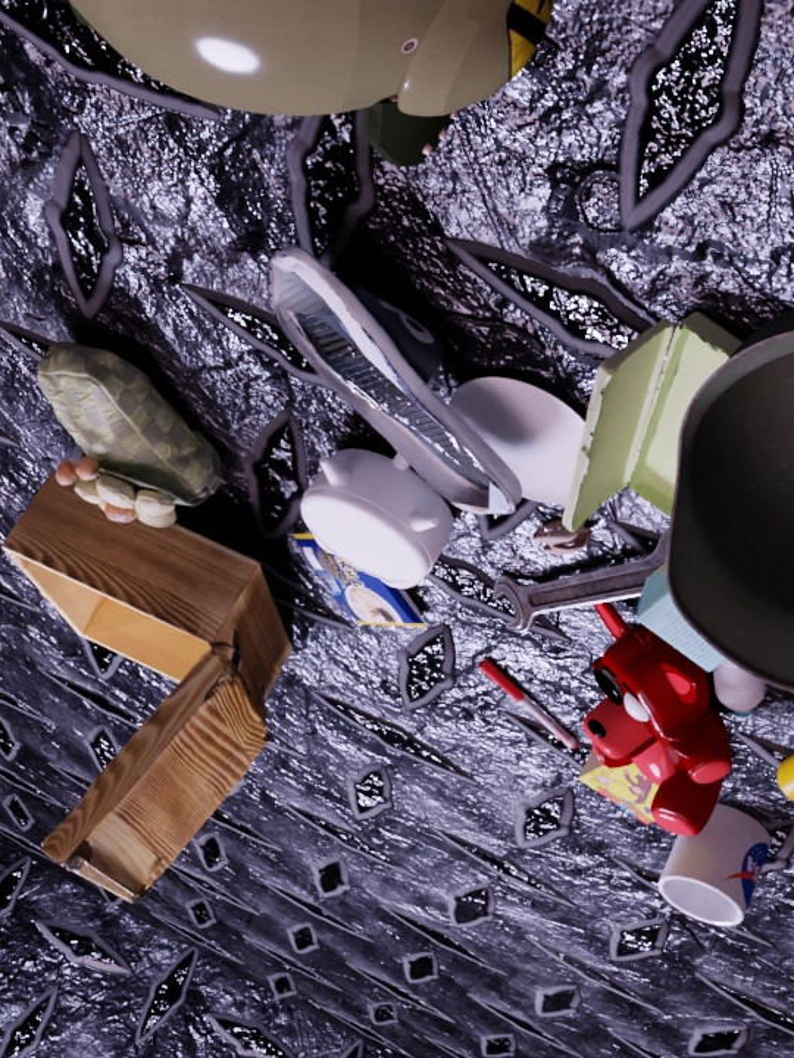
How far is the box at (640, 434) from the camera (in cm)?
92.8
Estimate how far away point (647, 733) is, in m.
1.117
